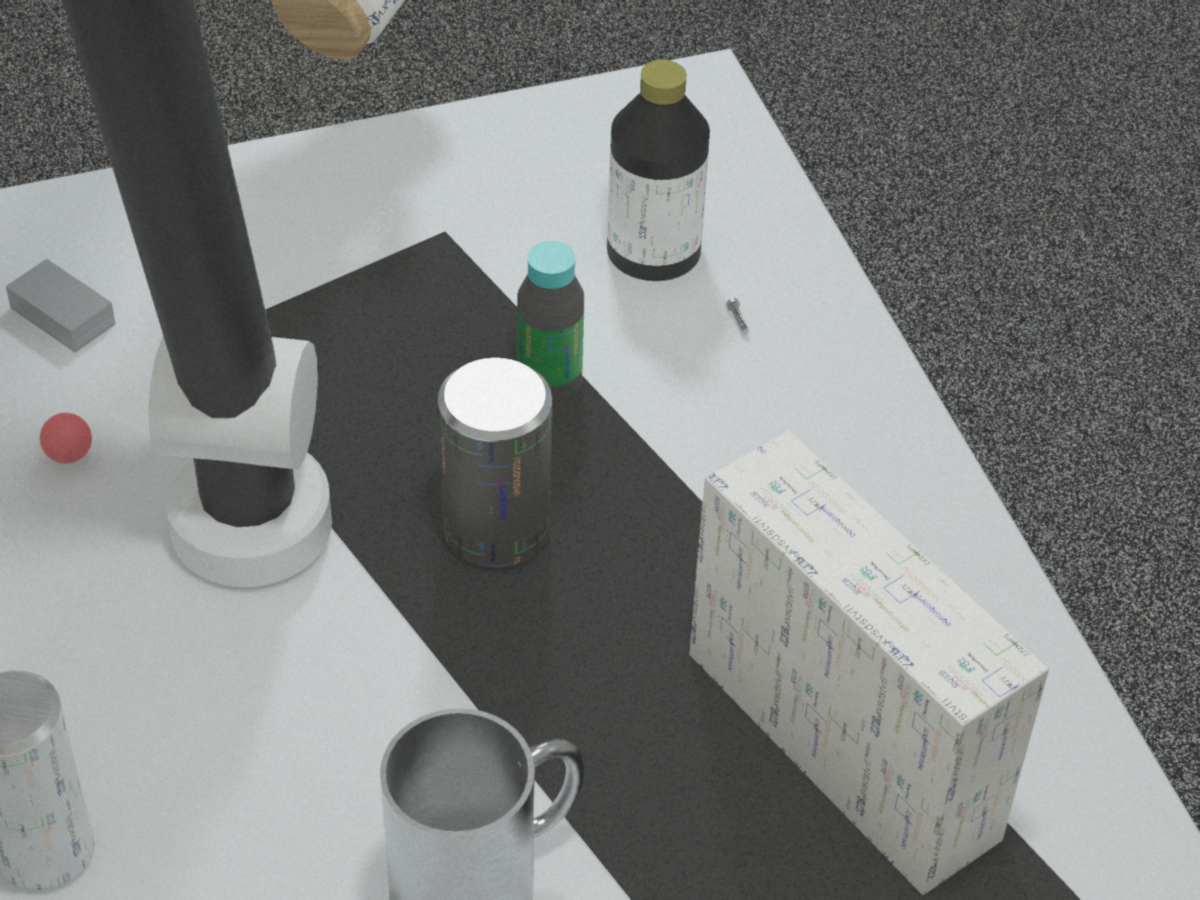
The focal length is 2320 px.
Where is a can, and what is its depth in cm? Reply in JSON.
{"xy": [495, 462], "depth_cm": 133.9}
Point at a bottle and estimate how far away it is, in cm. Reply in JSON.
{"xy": [657, 178], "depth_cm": 152.4}
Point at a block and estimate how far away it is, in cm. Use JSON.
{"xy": [60, 305], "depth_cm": 153.3}
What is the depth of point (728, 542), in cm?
126.8
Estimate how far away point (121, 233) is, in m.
1.612
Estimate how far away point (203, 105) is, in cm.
109.2
